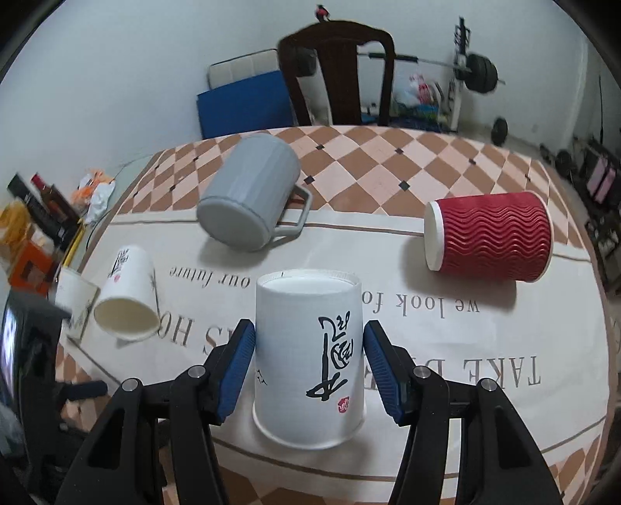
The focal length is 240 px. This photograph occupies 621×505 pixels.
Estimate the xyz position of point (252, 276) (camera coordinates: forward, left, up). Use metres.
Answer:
(0.214, 0.053, -0.011)

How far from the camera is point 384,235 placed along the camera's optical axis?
0.220 metres

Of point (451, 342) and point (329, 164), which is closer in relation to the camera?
point (451, 342)

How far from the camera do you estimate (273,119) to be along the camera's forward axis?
3.331 feet

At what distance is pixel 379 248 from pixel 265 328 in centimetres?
14.2

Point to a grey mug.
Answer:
[248, 198]

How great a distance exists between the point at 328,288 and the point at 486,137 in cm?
268.2

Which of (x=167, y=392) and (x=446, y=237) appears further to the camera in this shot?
(x=446, y=237)

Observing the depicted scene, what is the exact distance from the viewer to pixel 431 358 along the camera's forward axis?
0.152m

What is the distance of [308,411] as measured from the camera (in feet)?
0.321

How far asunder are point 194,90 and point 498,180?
1.390 meters

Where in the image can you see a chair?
[338,74]

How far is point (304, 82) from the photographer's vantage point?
1.755 meters

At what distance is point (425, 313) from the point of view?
0.172 m

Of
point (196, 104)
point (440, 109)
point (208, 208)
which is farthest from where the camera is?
point (440, 109)

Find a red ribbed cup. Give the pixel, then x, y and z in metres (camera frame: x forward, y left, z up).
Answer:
[489, 241], at (0.138, -0.132, 0.017)

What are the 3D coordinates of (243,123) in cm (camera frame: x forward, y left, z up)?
(102.5, 34.1, 71.2)

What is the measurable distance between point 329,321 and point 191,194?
0.301m

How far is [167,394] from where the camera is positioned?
63 mm

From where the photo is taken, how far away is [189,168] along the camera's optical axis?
1.162 ft
